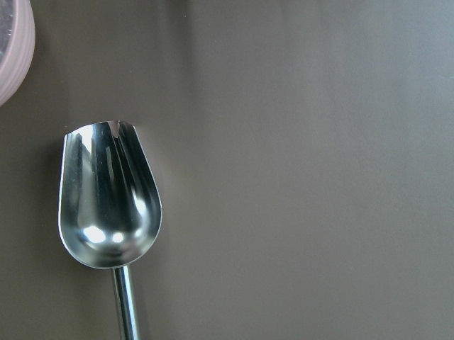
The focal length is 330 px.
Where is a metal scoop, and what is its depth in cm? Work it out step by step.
Pixel: (109, 197)
Edges: (58, 228), (159, 231)
Size in the image = √((159 - 58)² + (231 - 228)²) = 101 px
True size ≈ 9.3 cm
Distance = focal length × true size / size in the image = 330 × 9.3 / 101 = 30.4 cm
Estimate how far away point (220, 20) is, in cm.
35.4
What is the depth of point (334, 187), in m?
0.368
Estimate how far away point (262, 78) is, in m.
0.359
